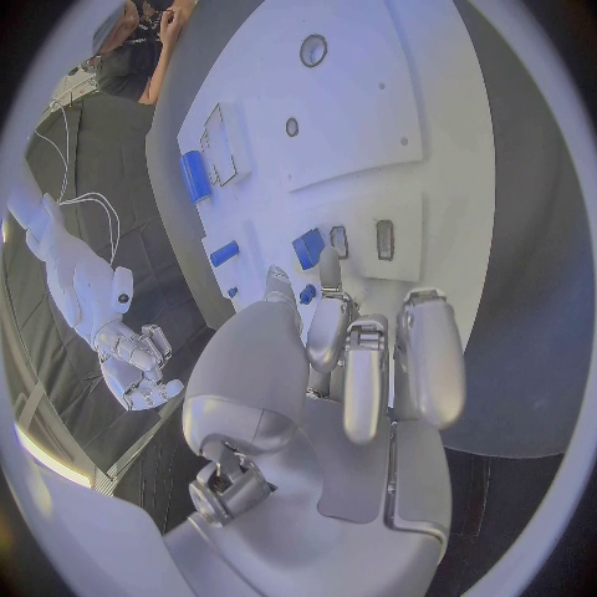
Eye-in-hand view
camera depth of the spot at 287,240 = 17 centimeters
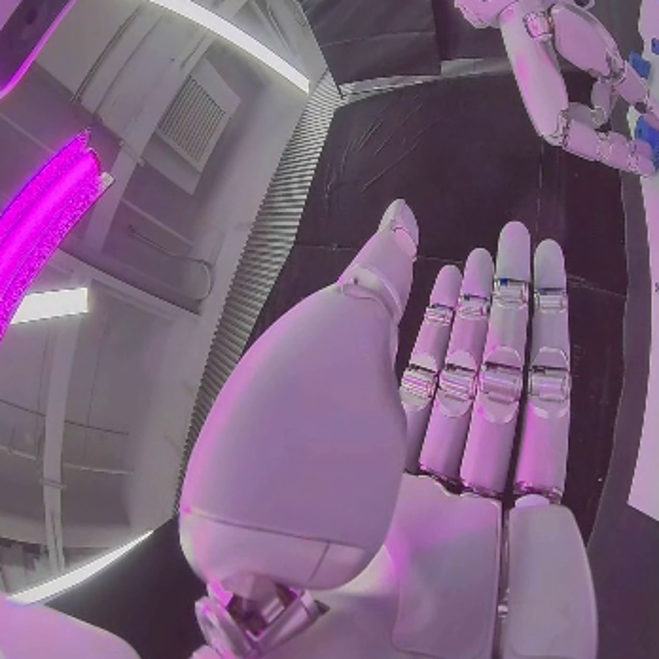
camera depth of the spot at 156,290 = 174 centimeters
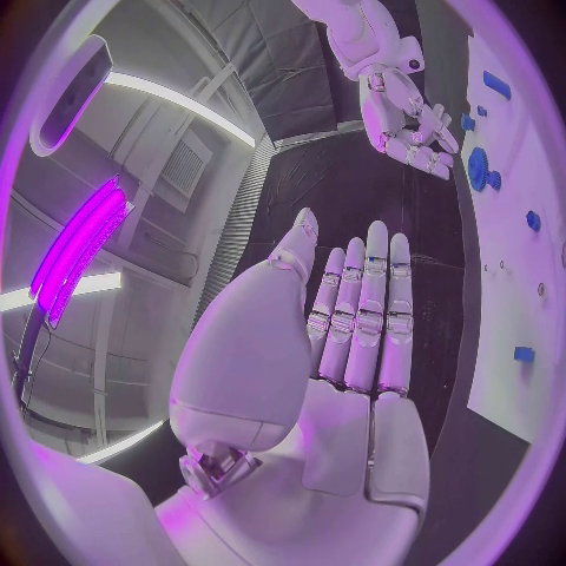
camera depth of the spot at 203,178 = 181 centimeters
